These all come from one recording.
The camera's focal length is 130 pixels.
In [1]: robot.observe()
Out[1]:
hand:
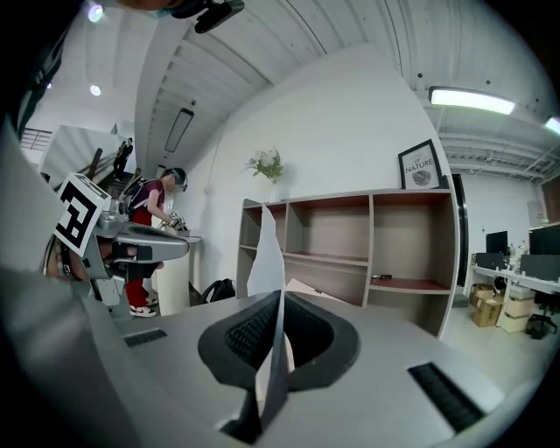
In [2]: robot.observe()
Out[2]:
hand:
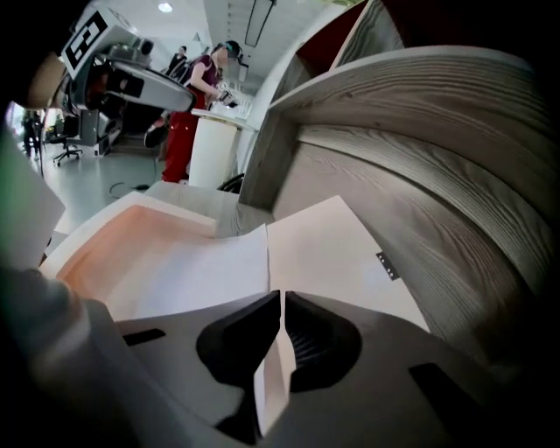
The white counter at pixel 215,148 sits 84.4 cm from the camera.
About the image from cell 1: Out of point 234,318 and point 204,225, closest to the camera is point 234,318.
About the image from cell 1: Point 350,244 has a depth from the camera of 51.2 cm.
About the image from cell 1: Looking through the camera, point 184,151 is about 244.8 cm away.
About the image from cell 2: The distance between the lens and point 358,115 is 14.9 cm.
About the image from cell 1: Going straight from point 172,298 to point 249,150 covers 148.1 cm.
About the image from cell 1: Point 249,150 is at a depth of 106.9 cm.
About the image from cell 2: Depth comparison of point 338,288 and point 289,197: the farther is point 289,197.
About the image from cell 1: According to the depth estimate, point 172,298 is 86.0 cm from the camera.
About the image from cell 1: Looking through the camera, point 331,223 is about 57.4 cm away.
